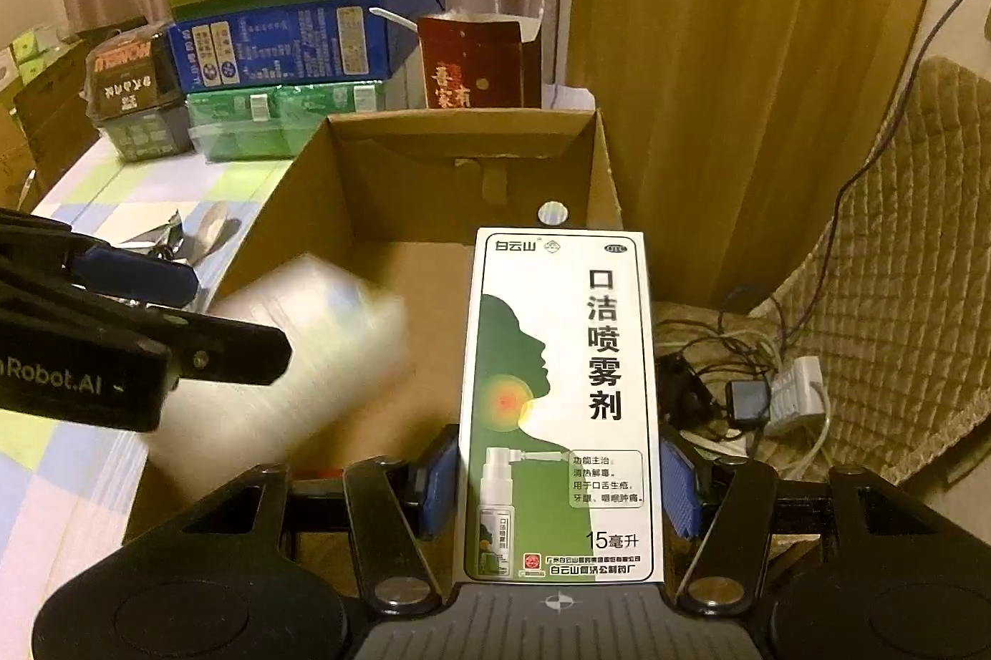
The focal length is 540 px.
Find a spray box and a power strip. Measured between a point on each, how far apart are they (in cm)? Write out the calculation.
Spray box: pixel (558, 496), depth ≈ 12.3 cm
Power strip: pixel (796, 402), depth ≈ 60.0 cm
Difference in the image plane ≈ 30.0 cm
Depth difference = 60.0 - 12.3 = 47.7 cm
Straight-line distance = sqrt(difference in the image plane^2 + depth difference^2) = sqrt(30.0^2 + 47.7^2) = 56.3 cm
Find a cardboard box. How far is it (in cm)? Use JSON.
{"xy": [335, 41], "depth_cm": 44.8}
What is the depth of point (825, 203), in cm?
81.1
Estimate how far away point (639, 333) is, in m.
0.14
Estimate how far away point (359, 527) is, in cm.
7.2
